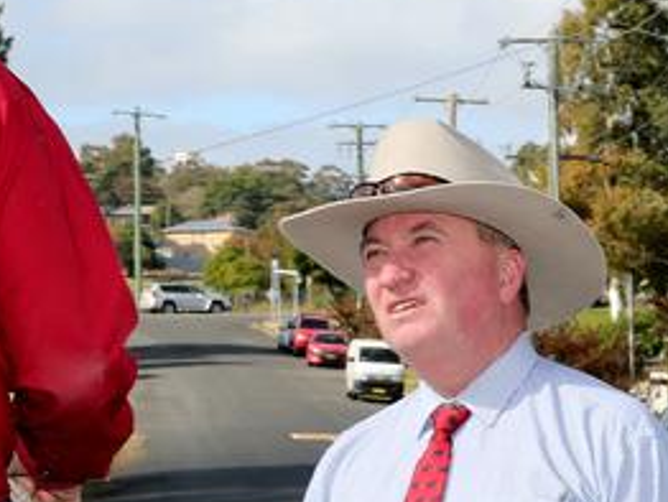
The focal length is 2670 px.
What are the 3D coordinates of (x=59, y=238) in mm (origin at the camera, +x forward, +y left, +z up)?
(3814, 392, 19)

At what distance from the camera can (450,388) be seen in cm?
463

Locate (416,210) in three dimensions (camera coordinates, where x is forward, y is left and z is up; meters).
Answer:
(4.73, -0.15, 0.07)

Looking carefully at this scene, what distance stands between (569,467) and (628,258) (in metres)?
70.1

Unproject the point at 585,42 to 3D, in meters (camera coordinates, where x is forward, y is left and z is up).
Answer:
(79.07, -7.31, 6.09)

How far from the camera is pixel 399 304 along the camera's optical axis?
15.4 feet

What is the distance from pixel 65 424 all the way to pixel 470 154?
1187mm

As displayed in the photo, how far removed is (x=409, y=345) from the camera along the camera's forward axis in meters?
4.64

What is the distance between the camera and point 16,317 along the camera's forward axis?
3.80 metres

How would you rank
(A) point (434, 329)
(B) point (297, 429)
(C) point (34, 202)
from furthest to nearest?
(B) point (297, 429)
(A) point (434, 329)
(C) point (34, 202)

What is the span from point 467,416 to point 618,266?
70.4 metres

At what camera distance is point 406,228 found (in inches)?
187

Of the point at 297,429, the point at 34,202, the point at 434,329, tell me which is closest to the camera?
the point at 34,202

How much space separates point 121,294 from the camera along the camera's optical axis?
3.86 meters

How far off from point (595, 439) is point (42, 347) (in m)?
1.03

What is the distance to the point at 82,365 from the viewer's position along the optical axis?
3.84 meters

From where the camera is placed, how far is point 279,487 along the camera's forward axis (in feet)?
156

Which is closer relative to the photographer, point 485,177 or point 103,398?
point 103,398

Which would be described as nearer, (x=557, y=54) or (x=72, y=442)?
(x=72, y=442)

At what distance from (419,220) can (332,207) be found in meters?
0.17

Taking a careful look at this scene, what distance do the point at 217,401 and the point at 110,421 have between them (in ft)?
247

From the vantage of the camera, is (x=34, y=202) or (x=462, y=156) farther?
(x=462, y=156)

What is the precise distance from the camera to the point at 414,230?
4.75 meters
